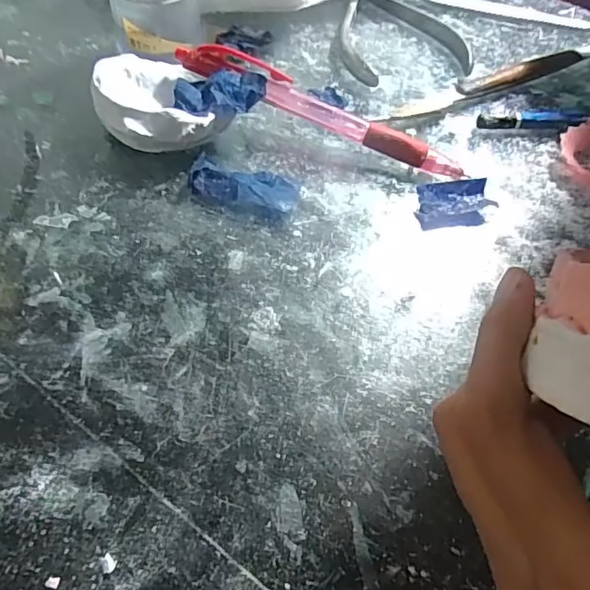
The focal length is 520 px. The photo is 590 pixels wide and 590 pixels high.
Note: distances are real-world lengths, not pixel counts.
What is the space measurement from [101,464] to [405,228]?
0.473 feet

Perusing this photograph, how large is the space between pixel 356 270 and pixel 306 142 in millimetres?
75

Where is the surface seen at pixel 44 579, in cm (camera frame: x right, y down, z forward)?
(-6.6, 7.6, 13.6)

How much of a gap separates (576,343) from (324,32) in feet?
0.821

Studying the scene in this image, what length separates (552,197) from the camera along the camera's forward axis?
234 millimetres

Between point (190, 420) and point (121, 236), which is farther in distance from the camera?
point (121, 236)

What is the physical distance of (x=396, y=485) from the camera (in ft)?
0.527

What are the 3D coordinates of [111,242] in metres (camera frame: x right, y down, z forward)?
(-0.071, -0.020, 0.203)

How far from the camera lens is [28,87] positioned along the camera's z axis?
0.831 ft

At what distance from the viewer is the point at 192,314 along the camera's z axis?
18.9 centimetres

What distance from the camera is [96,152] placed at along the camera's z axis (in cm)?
23.0

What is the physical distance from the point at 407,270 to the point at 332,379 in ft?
0.182

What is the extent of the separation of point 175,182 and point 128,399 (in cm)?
9.9

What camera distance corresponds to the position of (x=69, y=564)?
5.45 inches

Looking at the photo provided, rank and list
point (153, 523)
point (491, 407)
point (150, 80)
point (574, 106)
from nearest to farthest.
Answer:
point (491, 407) → point (153, 523) → point (150, 80) → point (574, 106)

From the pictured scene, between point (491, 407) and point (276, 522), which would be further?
point (276, 522)

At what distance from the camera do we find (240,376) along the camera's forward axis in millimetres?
175

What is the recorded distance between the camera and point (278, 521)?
5.96 inches

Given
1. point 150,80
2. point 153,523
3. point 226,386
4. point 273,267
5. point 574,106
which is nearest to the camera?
point 153,523

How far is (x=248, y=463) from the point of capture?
0.161 meters

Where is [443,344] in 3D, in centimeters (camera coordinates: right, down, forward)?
(5.4, 1.8, 18.9)

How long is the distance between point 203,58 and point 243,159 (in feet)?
0.152

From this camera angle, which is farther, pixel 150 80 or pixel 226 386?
pixel 150 80
